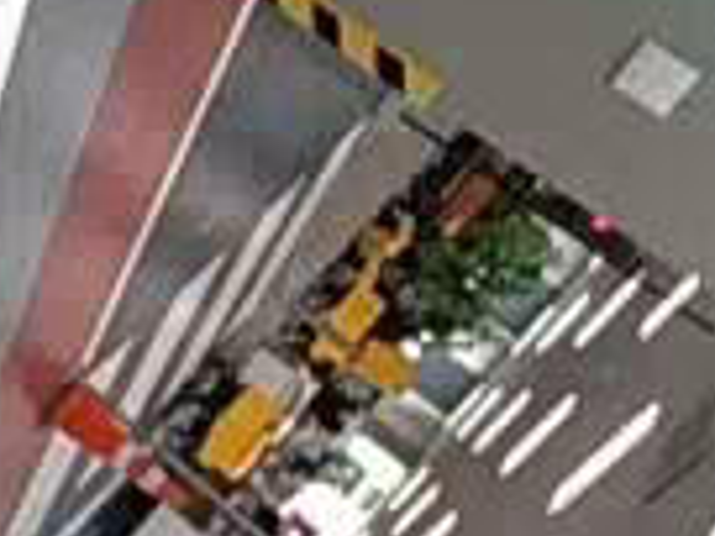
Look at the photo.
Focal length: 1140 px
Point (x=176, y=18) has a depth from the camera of 3.4 m.
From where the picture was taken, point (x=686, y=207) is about 2.6 m away.
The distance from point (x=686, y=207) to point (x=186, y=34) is 1.6 m.
